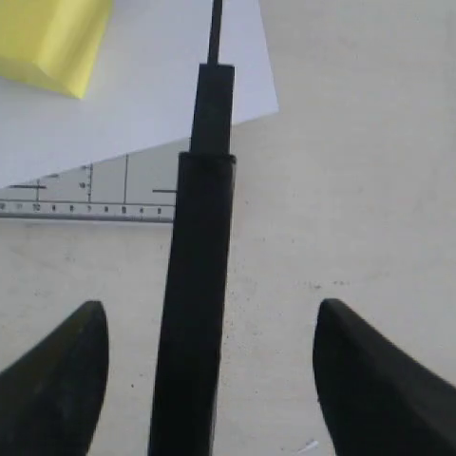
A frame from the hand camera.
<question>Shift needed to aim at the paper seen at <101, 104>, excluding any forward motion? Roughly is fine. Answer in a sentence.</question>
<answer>Aligning the claw with the paper seen at <101, 104> in the gripper's frame takes 0.06 m left and 0.03 m up.</answer>
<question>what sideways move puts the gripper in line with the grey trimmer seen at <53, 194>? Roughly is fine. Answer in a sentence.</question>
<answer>The horizontal offset in the image from the tool tip to the grey trimmer seen at <53, 194> is 0.09 m left.</answer>
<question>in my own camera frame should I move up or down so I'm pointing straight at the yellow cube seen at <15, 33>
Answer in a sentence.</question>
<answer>Seen from the hand camera, aiming at the yellow cube seen at <15, 33> calls for a shift up.</answer>
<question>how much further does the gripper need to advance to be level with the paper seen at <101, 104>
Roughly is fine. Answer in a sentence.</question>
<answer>The remaining forward travel before the fingers are even with the paper seen at <101, 104> is 0.18 m.</answer>
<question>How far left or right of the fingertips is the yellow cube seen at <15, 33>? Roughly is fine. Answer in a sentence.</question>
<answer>The left/right gap between the gripper fingers and the yellow cube seen at <15, 33> measures 0.09 m left.</answer>
